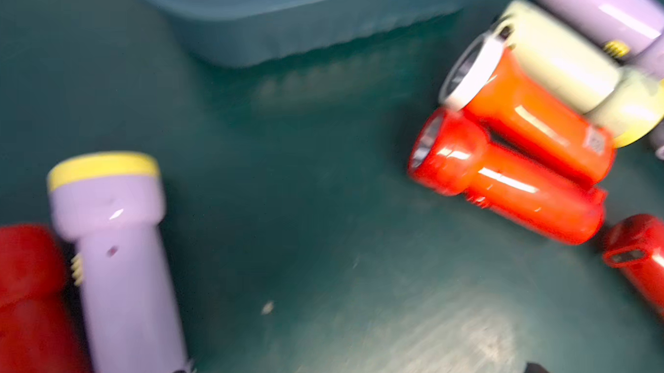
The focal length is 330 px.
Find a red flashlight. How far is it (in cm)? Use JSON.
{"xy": [455, 162], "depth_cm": 18.5}
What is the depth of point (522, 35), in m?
0.22
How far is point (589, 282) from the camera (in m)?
0.23
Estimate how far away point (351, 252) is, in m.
0.20
